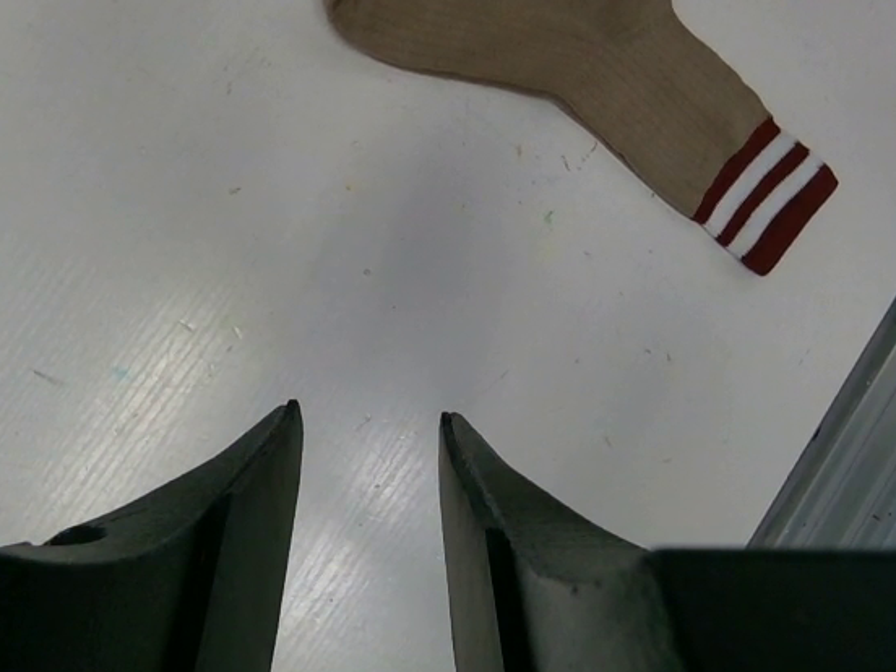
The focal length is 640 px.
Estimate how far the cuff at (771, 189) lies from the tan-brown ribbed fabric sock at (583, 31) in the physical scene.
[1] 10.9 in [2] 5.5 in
[2] 5.5 in
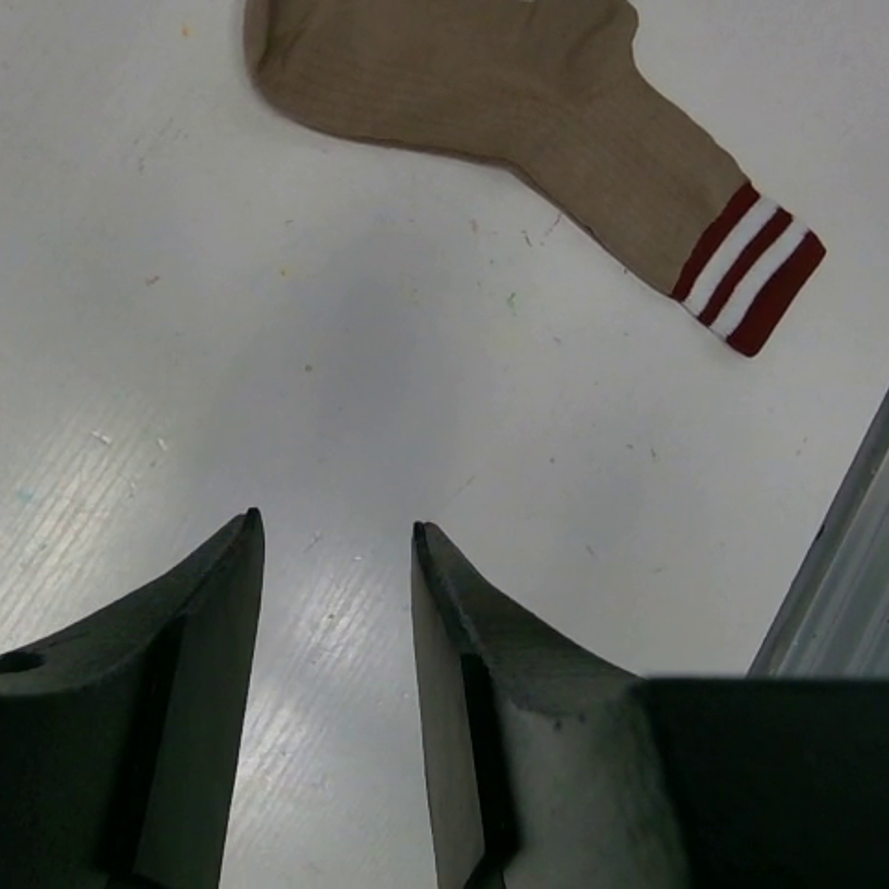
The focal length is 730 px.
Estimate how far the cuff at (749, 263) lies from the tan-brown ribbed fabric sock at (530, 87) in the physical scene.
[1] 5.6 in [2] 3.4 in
[1] 5.6 in
